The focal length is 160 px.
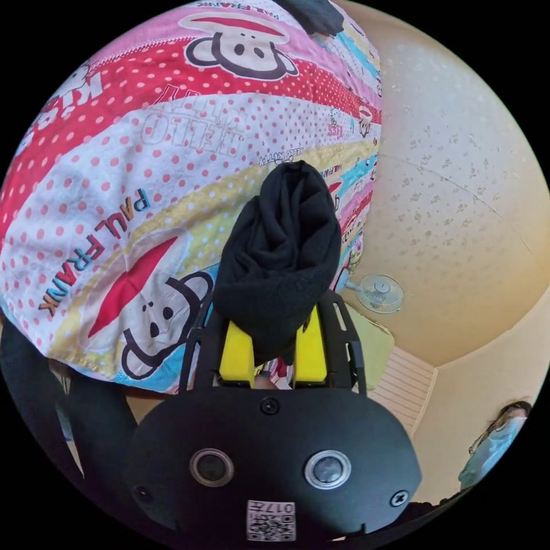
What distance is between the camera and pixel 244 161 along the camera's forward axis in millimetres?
170

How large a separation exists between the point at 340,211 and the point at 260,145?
0.519 m

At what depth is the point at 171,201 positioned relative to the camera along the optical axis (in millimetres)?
128

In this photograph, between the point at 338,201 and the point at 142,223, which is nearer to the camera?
the point at 142,223

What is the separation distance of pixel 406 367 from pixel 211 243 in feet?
10.099

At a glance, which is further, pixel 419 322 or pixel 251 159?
pixel 419 322

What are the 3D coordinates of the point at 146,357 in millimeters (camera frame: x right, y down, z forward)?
(-168, 99, 154)

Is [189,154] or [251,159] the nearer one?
[189,154]

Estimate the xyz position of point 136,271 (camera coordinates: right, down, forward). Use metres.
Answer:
(-0.141, -0.010, 0.125)

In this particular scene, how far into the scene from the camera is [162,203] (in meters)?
0.121

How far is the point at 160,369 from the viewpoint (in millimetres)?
176

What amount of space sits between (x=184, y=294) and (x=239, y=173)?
16.8 cm

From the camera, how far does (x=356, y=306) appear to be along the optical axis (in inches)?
79.10

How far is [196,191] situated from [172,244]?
0.063 metres

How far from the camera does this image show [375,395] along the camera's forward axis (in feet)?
5.719

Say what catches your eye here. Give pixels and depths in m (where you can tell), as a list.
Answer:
- pale speckled ceiling (458, 200)
- black fleece-like pants (279, 258)
- small white fan (378, 293): 1.166 m

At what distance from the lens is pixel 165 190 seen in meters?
0.117

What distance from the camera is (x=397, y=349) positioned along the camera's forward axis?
2041mm
